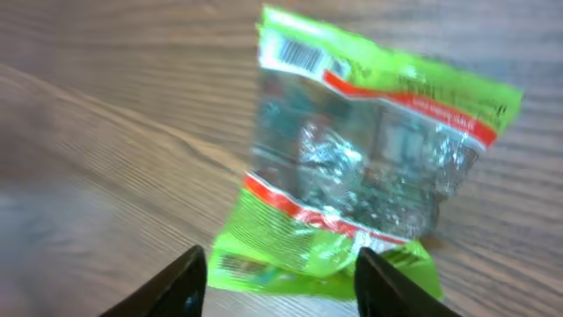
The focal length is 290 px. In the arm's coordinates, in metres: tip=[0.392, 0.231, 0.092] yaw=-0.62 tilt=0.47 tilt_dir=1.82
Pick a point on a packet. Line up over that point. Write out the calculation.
Packet: at (380, 121)
Going straight down, the gripper lands at: (326, 202)
Gap right in the image ~ 0.026 m
Gap up in the image ~ 0.046 m
Image right, in the arm's axes = (cos(yaw), sin(yaw)) = (cos(-0.62), sin(-0.62)) = (0.814, -0.581)
Image up, in the arm's axes = (-sin(yaw), cos(yaw)) = (0.581, 0.814)
Move = gap right * image right + gap up * image up = 0.026 * (0.814, -0.581) + 0.046 * (0.581, 0.814) = (0.048, 0.022) m
New position = tip + move = (0.392, 0.231) + (0.048, 0.022) = (0.440, 0.253) m
Distance to move = sqrt(0.048**2 + 0.022**2) = 0.053 m
Lined up before moving (within 0.02 m)? 0.053 >= 0.02, so no
